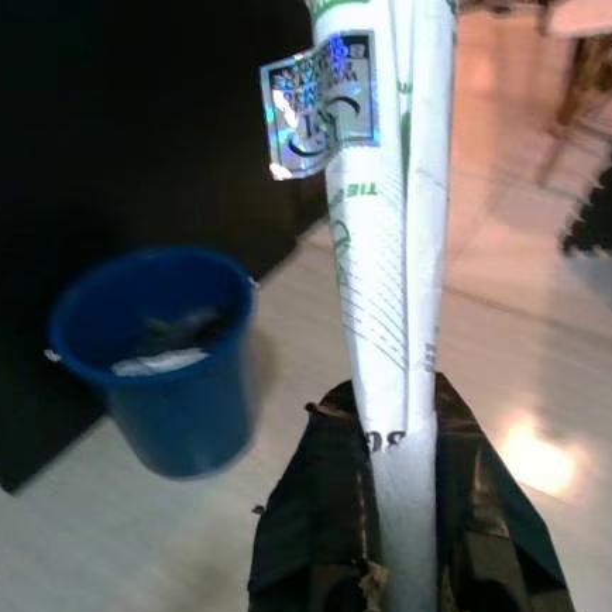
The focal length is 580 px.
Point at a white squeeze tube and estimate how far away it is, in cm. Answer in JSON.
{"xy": [364, 176], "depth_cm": 8.7}
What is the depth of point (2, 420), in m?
0.859
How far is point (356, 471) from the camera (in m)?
0.072
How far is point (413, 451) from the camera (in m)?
0.080
